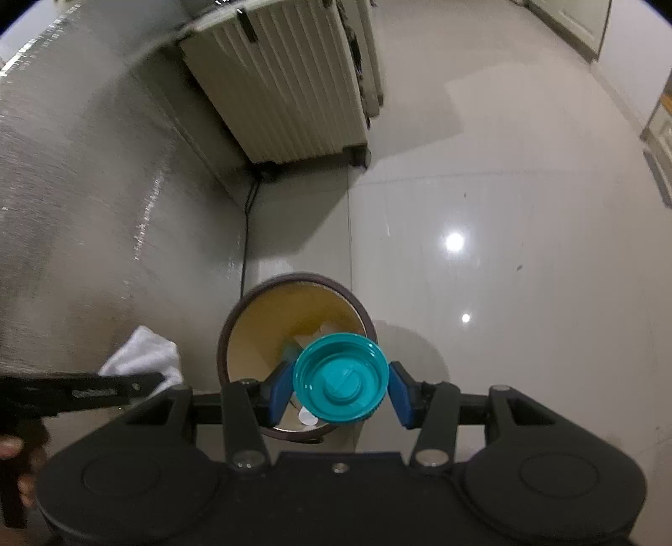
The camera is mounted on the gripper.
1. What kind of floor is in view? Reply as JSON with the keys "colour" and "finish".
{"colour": "off-white", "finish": "glossy tile"}
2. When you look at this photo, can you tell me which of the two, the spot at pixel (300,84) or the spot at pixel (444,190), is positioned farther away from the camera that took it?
the spot at pixel (444,190)
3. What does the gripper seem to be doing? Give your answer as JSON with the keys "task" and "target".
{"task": "holding a teal lid over an open bin, perhaps to drop it in", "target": "round bin on the floor"}
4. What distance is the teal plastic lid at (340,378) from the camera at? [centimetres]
13.6 cm
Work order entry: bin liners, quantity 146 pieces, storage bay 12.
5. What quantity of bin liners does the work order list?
146 pieces
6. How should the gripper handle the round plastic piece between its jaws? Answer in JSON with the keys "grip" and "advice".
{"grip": "opposite sides of the rim", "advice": "Squeeze just firmly enough to stop it slipping, and open both jaws evenly to let go."}
